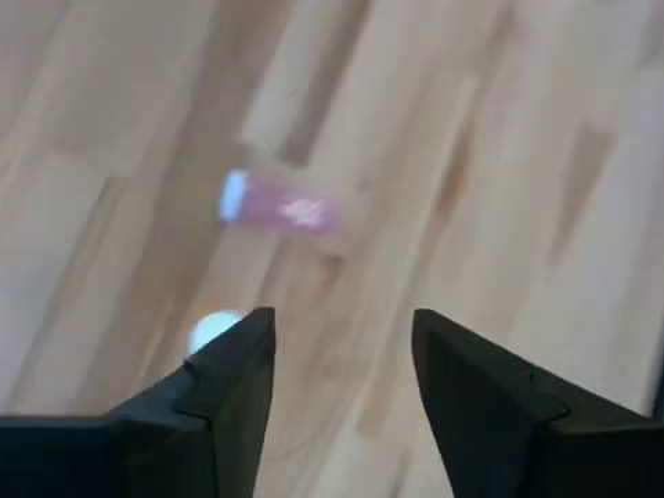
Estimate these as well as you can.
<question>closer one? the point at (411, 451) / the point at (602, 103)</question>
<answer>the point at (411, 451)</answer>
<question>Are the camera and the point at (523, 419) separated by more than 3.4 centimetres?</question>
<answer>yep</answer>
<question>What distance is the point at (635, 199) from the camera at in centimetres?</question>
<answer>36.2 centimetres</answer>
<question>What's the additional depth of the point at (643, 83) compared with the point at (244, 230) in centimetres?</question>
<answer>11.7 centimetres</answer>
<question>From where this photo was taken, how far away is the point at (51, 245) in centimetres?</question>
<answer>22.0 centimetres</answer>
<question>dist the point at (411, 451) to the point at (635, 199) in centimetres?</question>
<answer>26.4 centimetres</answer>
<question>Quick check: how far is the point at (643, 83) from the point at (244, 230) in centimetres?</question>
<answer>34.7 centimetres</answer>
